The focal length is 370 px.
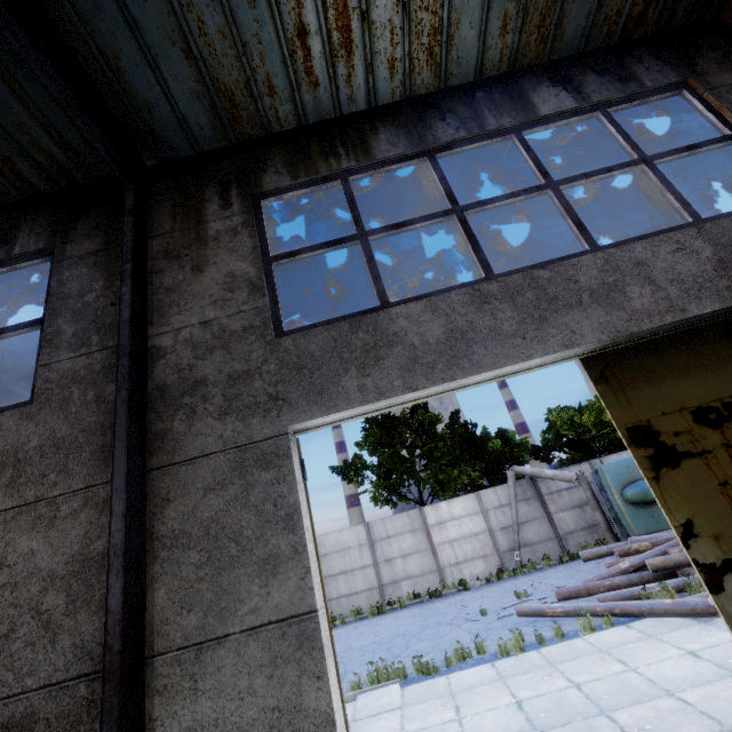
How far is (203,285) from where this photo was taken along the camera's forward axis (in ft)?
12.9

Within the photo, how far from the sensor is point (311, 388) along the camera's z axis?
3316 mm

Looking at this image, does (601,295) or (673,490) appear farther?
(601,295)

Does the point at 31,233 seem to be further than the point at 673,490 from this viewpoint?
Yes

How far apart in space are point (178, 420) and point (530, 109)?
5.40 metres

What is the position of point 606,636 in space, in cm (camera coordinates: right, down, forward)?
(501, 563, 761)

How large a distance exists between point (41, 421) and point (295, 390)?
8.00 ft

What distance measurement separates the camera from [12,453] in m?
3.35

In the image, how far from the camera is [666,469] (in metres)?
2.96

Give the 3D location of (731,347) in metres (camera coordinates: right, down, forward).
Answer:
(3.31, -0.17, 3.31)

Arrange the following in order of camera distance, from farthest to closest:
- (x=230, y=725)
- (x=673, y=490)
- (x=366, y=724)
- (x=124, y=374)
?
(x=366, y=724) > (x=124, y=374) > (x=673, y=490) > (x=230, y=725)

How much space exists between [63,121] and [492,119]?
5094 mm

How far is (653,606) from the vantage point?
782 cm

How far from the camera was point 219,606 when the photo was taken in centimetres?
268

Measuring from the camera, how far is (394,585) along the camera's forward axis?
1720 cm

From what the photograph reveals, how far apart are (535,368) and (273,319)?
258 centimetres

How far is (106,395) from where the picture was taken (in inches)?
138

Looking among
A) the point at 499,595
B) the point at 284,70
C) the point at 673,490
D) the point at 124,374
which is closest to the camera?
the point at 673,490

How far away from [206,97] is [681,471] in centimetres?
618

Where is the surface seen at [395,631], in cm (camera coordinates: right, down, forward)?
(99, 904, 1245)

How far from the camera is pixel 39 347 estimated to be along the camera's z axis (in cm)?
388

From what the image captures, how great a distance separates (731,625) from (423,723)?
588 centimetres

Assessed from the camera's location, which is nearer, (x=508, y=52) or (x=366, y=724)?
(x=508, y=52)
